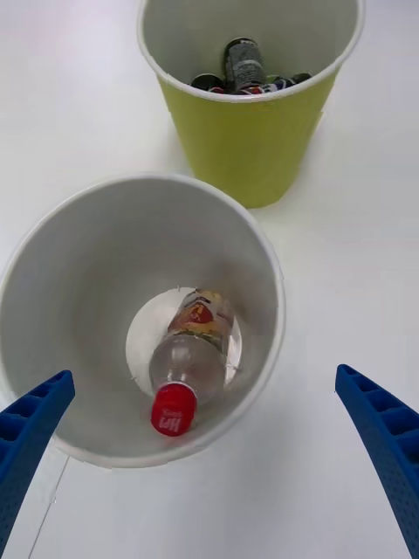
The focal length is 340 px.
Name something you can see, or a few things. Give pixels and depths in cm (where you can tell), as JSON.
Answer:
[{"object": "gray bin", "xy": [263, 254], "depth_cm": 24.6}, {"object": "plastic bottle", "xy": [193, 358]}]

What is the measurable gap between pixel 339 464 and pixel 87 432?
0.987ft

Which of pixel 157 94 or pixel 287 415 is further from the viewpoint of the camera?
pixel 157 94

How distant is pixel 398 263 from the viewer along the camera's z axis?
1.505ft

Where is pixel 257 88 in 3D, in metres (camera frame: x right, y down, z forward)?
(0.050, -0.196, 0.346)

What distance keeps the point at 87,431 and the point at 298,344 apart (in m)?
0.28

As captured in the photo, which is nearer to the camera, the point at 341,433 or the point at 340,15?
the point at 340,15

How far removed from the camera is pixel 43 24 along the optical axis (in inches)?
26.37

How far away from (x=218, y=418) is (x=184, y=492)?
24.9cm

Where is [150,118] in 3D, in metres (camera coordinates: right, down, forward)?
(-0.095, -0.269, 0.563)

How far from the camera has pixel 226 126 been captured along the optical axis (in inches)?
12.69

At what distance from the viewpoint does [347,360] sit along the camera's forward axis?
0.43m

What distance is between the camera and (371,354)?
0.43m

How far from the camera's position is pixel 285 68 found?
426 mm

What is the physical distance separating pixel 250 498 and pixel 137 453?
24.7 centimetres

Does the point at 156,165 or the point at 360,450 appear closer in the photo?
the point at 360,450

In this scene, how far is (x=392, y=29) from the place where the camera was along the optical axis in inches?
22.99

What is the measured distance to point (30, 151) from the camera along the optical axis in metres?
0.56
